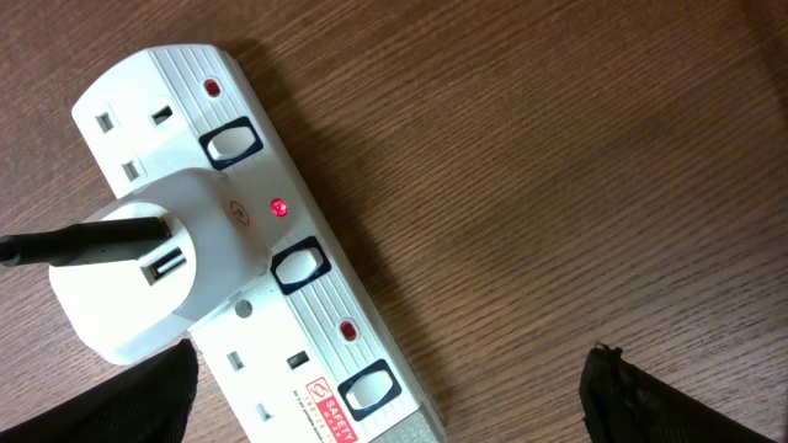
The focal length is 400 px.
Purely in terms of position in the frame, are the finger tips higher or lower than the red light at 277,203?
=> lower
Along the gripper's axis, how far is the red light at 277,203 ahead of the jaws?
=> 0.069 m
